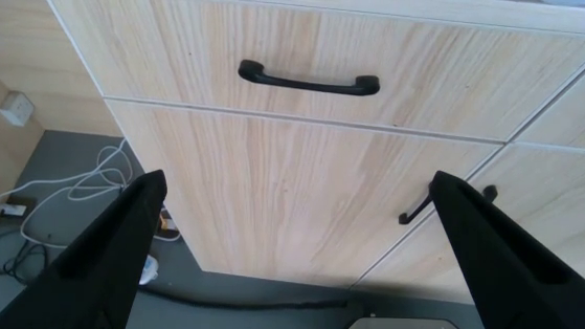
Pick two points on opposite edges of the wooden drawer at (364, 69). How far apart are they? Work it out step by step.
Real size ≈ 43.5 cm
Endpoints: (74, 38), (555, 90)
Size in the image = sqrt((555 - 74)^2 + (90 - 38)^2) = 484 px
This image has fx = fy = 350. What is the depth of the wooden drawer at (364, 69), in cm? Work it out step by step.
Distance from the camera = focal length * real size / size in the image = 350 * 43.5 / 484 = 31.5 cm
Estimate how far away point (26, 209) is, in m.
1.098
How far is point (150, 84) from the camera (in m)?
0.354
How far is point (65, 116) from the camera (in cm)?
115.3
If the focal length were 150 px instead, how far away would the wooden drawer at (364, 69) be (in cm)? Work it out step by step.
Distance from the camera = focal length * real size / size in the image = 150 * 43.5 / 484 = 13.5 cm
